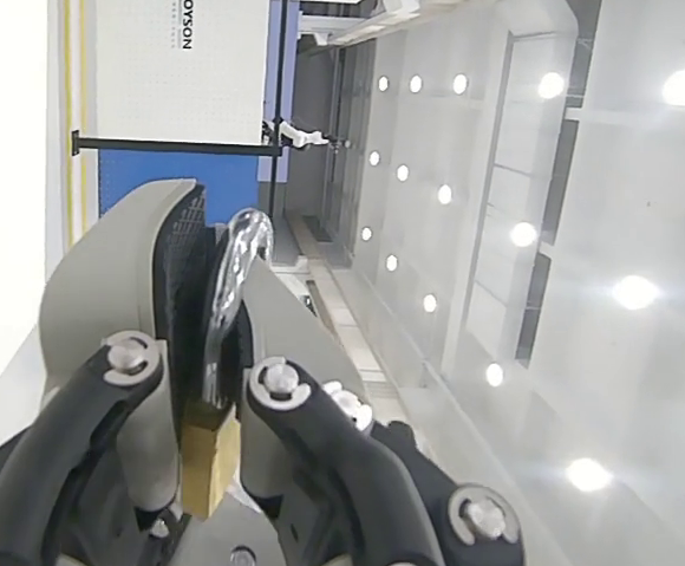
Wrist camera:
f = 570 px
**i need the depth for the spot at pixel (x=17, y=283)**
1.8ft

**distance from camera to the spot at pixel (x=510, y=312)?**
31.3ft

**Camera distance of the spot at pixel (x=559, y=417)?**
28.4ft

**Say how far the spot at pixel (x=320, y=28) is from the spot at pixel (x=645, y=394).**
26.7ft

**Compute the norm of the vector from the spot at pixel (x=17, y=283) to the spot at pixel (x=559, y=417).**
29.3ft

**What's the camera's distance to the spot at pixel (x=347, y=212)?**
40.7ft

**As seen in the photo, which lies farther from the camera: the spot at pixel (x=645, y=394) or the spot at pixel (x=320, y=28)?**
The spot at pixel (x=320, y=28)

